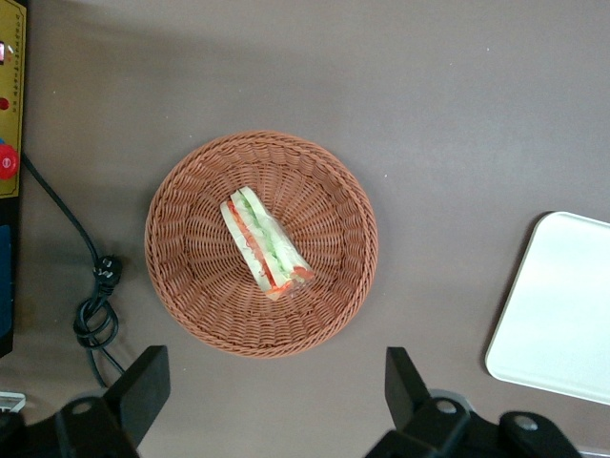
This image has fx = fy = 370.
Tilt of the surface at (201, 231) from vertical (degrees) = 86
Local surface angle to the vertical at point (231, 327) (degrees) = 35
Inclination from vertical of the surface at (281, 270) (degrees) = 59
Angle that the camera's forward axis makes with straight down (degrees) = 10
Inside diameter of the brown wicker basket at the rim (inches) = 10.7
